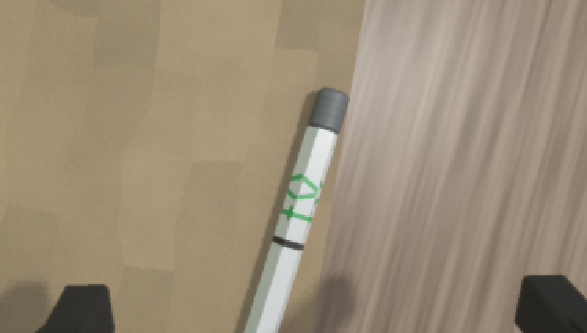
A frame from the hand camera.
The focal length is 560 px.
In this image, the depth of point column 113, row 263 is roughly 13.8cm.
The distance from the camera to point column 433, row 239 comes out to 16.0cm.
Measured from the camera, the pencil seen at column 277, row 281 is 14.0cm away.
In the real scene, the pencil seen at column 277, row 281 and point column 521, row 11 are separated by 10.4cm, point to point.
From the viewpoint of this photo, point column 521, row 11 is 16.5cm away.
